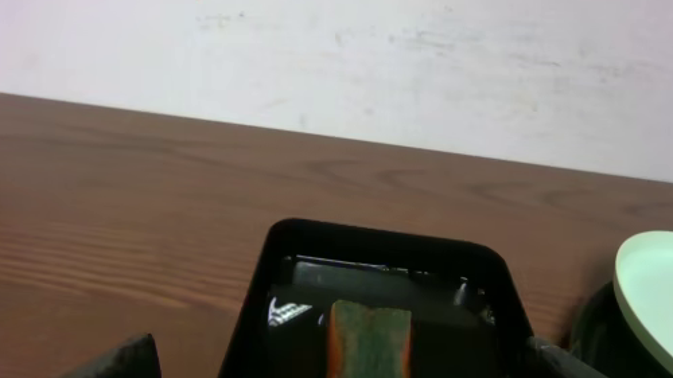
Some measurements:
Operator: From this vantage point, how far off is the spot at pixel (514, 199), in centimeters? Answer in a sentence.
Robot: From the viewpoint of this photo, the spot at pixel (514, 199) is 52.0 centimeters away.
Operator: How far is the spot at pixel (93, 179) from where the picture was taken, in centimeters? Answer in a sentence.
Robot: Measured from the camera, the spot at pixel (93, 179) is 44.6 centimeters away.
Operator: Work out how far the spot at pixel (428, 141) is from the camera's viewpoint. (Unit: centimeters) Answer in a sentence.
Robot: From the lens, the spot at pixel (428, 141) is about 61.3 centimeters away.
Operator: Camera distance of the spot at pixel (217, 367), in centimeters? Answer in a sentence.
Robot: In camera coordinates, the spot at pixel (217, 367) has a depth of 27.4 centimeters.
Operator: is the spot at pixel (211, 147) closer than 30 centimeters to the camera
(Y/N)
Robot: N
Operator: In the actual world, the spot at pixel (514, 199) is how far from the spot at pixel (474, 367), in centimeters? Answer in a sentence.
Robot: Going straight from the spot at pixel (514, 199) to the spot at pixel (474, 367) covers 27.8 centimeters.
